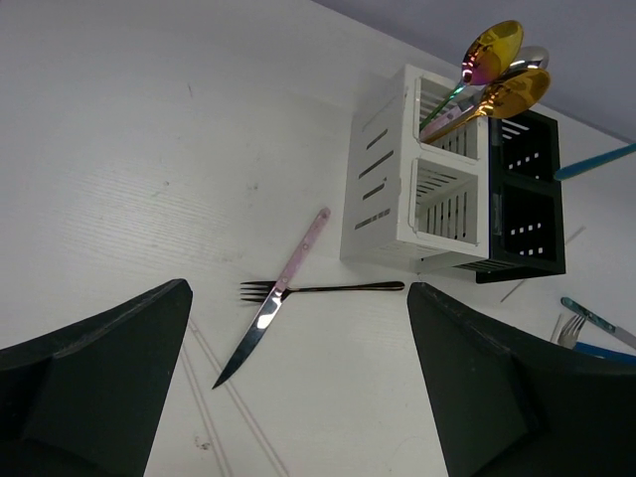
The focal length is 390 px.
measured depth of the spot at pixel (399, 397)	18.2 inches
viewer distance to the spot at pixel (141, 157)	16.1 inches
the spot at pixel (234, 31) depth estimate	18.7 inches
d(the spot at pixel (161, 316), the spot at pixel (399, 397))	16.0 inches
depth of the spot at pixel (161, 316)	4.8 inches
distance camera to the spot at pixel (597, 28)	20.5 inches
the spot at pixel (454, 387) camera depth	4.1 inches
